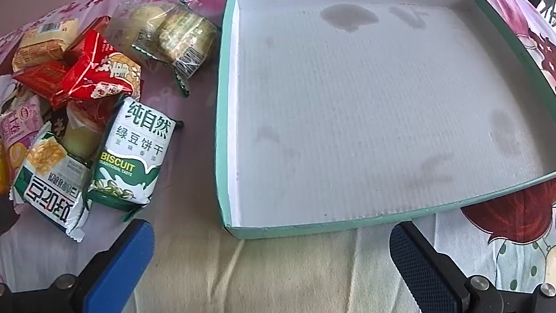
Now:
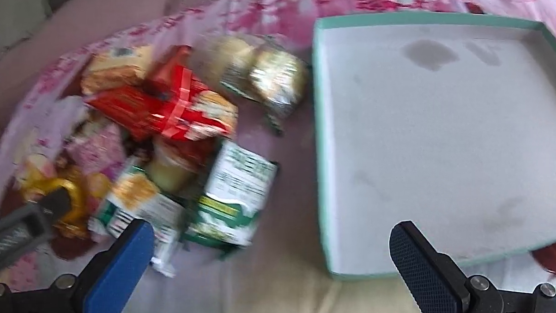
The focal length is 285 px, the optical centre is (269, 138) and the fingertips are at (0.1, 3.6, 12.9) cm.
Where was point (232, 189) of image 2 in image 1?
[130, 145]
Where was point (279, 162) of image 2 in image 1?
[182, 121]
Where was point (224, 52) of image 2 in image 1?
[138, 19]
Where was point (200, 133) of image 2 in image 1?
[103, 91]
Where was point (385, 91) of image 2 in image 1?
[297, 50]
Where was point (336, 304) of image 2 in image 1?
[240, 265]
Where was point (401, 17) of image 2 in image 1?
out of view
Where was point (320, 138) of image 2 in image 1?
[223, 95]
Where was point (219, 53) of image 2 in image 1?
[134, 19]
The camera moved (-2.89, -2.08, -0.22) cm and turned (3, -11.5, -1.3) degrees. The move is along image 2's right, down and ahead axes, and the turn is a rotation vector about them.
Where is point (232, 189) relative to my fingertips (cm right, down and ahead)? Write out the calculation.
Same point in image 1: (130, 145)
Lens distortion: too large to triangulate
Estimated depth ≈ 17.7 cm
Right of the camera = (x - centre x) · depth / focal length = (232 - 269) · 17.7 / 285 = -2.3 cm
Down from the camera = (y - centre y) · depth / focal length = (189 - 138) · 17.7 / 285 = 3.2 cm
From the fingertips = (right, down, depth) - fingertips = (-2.3, 3.2, 17.7) - (0.1, 3.6, 12.9) = (-2.4, -0.4, 4.8) cm
If I closed now, would that point be between the fingertips? no
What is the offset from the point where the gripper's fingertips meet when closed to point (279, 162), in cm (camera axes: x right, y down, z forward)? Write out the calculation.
Same point in image 1: (182, 121)
Lens distortion: small
Without the rotation = (182, 121) rotated by (-3, 11.5, 1.3) degrees = (242, 135)
Parallax in x = 242 - 279 = -37 px
Pixels from centre = 242 - 269 = -27 px
Depth = (focal length · move right - pixels from centre · move ahead) / parallax = (285 · (-2.89) - (-27) · (-0.22)) / (-37) = (-823.65 - 5.94) / (-37) = -829.59 / (-37) = 22.4 cm
Right of the camera = (x - centre x) · depth / focal length = (279 - 269) · 22.4 / 285 = 0.8 cm
Down from the camera = (y - centre y) · depth / focal length = (162 - 138) · 22.4 / 285 = 1.9 cm
From the fingertips = (right, down, depth) - fingertips = (0.8, 1.9, 22.4) - (0.1, 3.6, 12.9) = (0.7, -1.7, 9.5) cm
If I closed now, would that point be between the fingertips? no
